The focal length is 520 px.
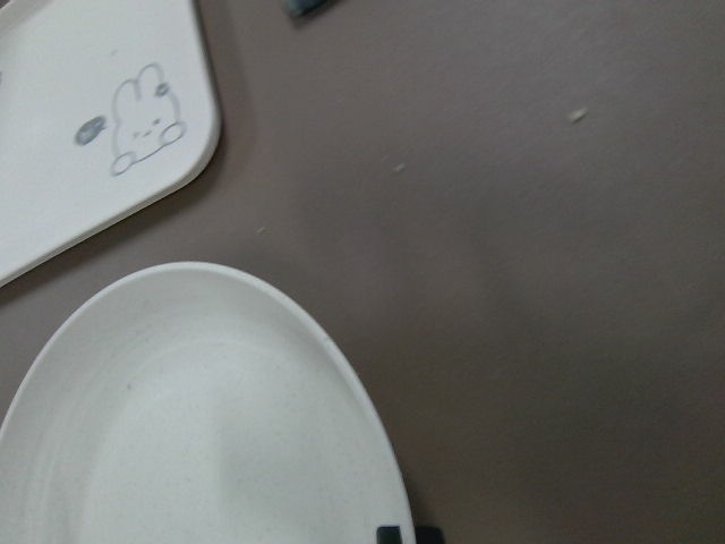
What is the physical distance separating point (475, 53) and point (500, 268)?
10.0cm

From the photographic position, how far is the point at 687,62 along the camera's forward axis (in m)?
0.196

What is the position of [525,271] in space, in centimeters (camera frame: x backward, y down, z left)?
(-20.7, 0.0, -6.4)

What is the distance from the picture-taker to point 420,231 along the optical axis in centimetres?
23.1

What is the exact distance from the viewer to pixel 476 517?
19.7 cm

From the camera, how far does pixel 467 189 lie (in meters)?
0.225

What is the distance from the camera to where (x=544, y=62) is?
221 millimetres

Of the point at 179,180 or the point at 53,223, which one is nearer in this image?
the point at 179,180

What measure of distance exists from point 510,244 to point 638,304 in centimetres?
5.1

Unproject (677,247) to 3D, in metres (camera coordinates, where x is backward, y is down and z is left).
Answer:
(-0.185, -0.008, -0.111)

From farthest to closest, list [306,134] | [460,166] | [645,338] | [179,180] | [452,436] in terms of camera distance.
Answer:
[179,180], [306,134], [460,166], [452,436], [645,338]

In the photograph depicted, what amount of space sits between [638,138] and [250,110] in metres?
0.194

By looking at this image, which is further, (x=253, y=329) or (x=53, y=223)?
(x=53, y=223)

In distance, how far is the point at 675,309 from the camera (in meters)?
0.181

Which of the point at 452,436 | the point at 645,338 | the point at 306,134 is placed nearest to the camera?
the point at 645,338

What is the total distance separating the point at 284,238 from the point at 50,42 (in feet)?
0.941

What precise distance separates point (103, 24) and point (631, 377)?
15.61 inches

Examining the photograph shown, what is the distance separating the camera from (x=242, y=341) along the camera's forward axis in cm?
21.9

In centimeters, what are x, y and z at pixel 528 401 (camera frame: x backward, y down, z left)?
(-19.6, 4.9, -6.2)

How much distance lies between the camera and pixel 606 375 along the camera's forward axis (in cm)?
18.6

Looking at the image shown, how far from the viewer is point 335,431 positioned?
19.6cm

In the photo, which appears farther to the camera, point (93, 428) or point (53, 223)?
point (53, 223)

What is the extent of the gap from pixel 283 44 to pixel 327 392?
0.197 m
